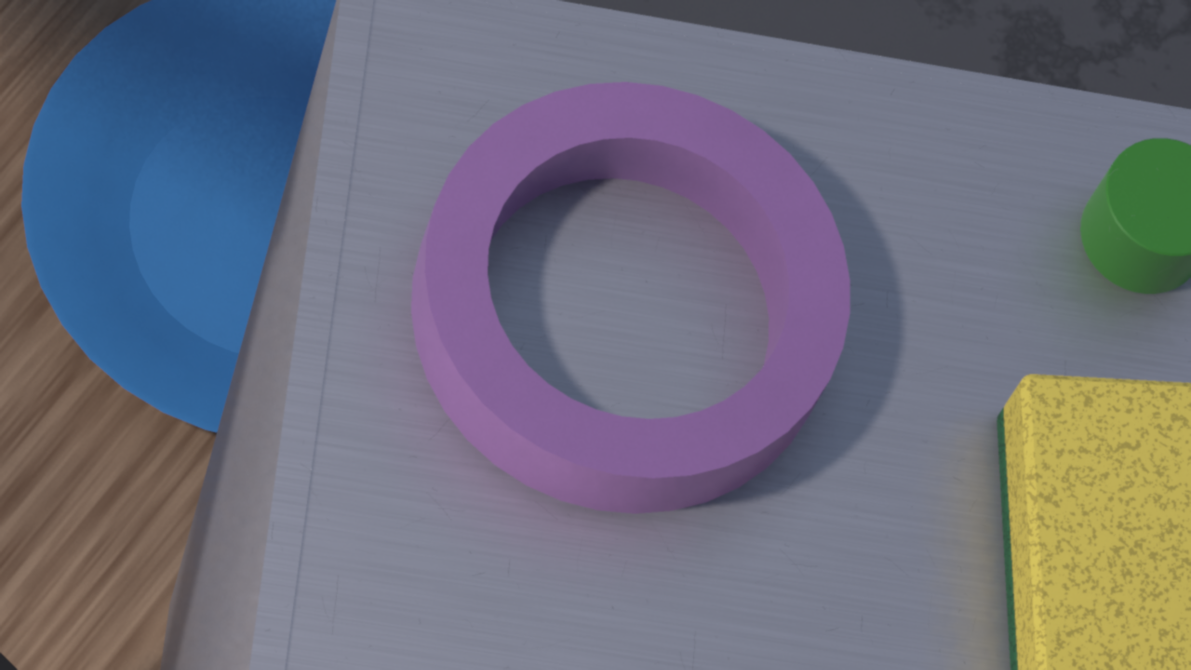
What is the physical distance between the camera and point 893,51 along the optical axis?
2704 mm

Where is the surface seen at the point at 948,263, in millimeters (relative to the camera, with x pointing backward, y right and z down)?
(-1201, 91, -18)

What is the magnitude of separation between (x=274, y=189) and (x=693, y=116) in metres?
0.536

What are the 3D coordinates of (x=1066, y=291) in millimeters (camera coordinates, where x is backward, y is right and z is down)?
(-1204, 121, -11)

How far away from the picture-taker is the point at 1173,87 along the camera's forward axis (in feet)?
8.950

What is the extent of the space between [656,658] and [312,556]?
3.45 inches

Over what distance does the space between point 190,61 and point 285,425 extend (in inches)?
22.37

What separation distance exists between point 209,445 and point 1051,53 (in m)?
1.158

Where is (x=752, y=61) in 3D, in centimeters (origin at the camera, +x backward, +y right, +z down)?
(-121.4, 4.1, -7.1)

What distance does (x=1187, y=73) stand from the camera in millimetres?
2734

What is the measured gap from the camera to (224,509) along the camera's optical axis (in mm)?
1360

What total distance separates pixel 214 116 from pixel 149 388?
0.391 feet

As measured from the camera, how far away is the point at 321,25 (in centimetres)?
171.0

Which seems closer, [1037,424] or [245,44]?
[1037,424]

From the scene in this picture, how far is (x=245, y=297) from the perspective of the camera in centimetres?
167.6

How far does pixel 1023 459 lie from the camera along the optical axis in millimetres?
1157

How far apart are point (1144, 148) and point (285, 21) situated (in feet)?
1.889

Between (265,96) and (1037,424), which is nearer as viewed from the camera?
(1037,424)

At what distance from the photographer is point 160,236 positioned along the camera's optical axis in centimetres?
167.9

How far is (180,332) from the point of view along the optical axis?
166.4 cm
